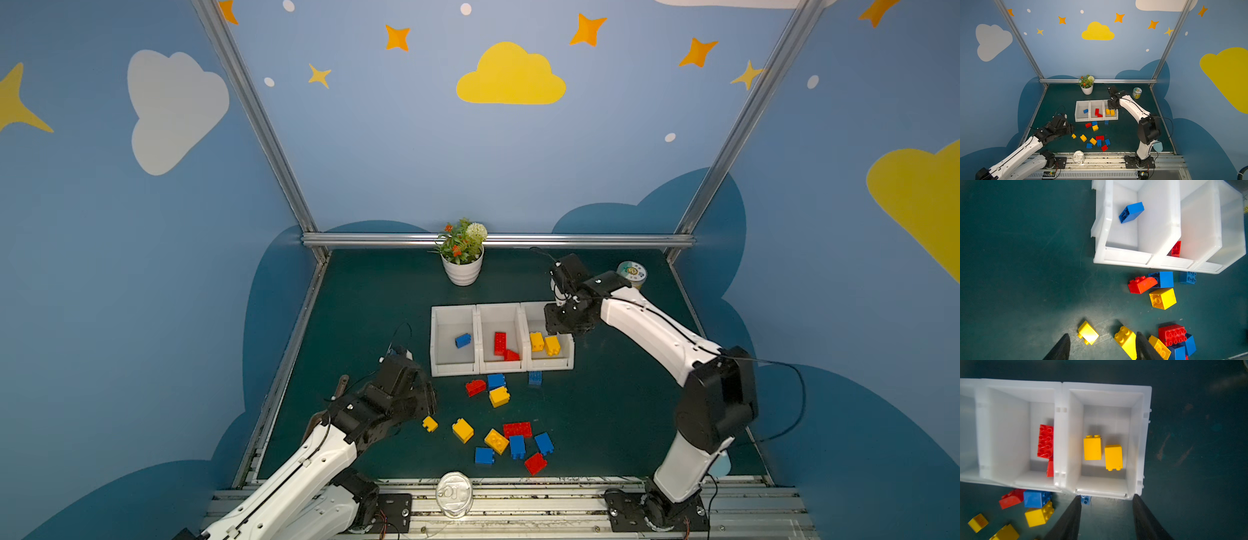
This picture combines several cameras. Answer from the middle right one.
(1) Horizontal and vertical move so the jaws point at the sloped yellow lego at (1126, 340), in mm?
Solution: 42 millimeters to the right and 87 millimeters down.
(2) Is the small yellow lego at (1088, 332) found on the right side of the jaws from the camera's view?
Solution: no
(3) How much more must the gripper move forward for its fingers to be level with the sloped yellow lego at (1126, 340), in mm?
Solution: About 48 millimeters.
